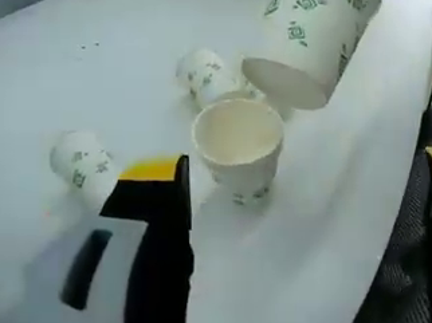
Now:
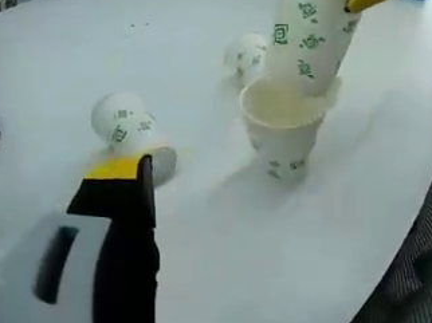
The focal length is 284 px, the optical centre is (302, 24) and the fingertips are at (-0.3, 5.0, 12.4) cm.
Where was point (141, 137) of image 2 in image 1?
[100, 180]
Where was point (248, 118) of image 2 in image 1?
[202, 153]
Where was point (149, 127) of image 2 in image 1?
[106, 168]
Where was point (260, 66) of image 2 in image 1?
[213, 85]
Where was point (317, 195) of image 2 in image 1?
[286, 218]
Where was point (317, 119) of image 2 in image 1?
[276, 148]
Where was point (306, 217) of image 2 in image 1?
[279, 243]
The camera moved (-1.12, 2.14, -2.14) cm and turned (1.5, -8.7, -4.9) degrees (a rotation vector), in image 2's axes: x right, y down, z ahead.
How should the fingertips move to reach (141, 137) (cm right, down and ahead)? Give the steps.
In image 1: (100, 180)
Lens distortion: too large to triangulate
Depth by eye ≈ 21.4 cm
Right of the camera ≈ -14.6 cm
Down from the camera ≈ 10.3 cm
Offset = (right, down, depth) - fingertips = (-14.6, 10.3, 21.4) - (-0.3, 5.0, 12.4) = (-14.3, 5.3, 9.0) cm
Would closing now pinch that exact spot? no
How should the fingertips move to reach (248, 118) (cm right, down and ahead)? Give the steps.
In image 1: (202, 153)
Lens distortion: too large to triangulate
Depth by eye ≈ 21.0 cm
Right of the camera ≈ -4.2 cm
Down from the camera ≈ 7.4 cm
Offset = (right, down, depth) - fingertips = (-4.2, 7.4, 21.0) - (-0.3, 5.0, 12.4) = (-3.9, 2.4, 8.6) cm
Would closing now pinch that exact spot? no
